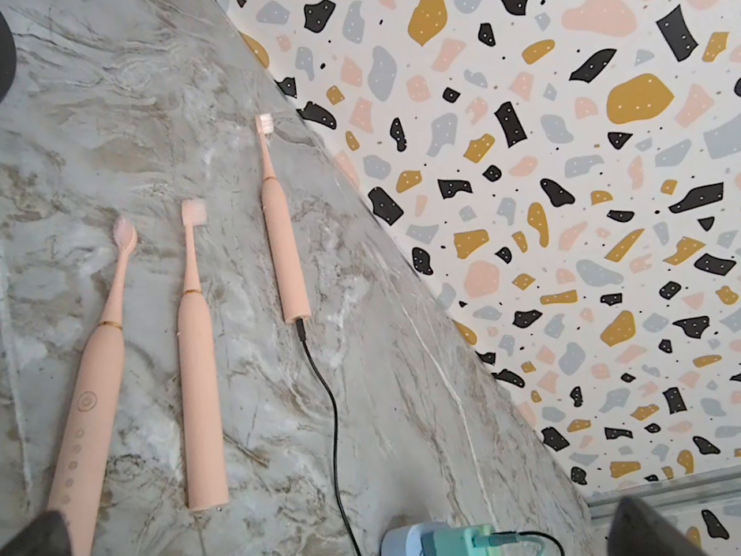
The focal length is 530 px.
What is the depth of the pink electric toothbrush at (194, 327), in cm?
34.8
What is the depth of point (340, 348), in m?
0.53
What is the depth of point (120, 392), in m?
0.33
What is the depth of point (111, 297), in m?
0.34
